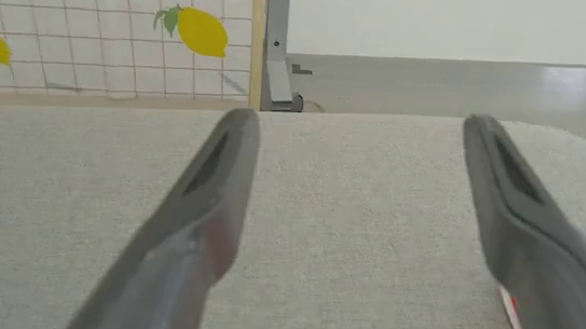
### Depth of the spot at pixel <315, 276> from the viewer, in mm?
~305 mm

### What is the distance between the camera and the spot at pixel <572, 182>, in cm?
~40 cm

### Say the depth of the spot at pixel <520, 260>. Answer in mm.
~81 mm

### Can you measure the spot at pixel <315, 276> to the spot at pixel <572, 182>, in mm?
~232 mm

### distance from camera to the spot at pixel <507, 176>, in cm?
~9 cm

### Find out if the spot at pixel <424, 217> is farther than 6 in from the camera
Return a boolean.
True

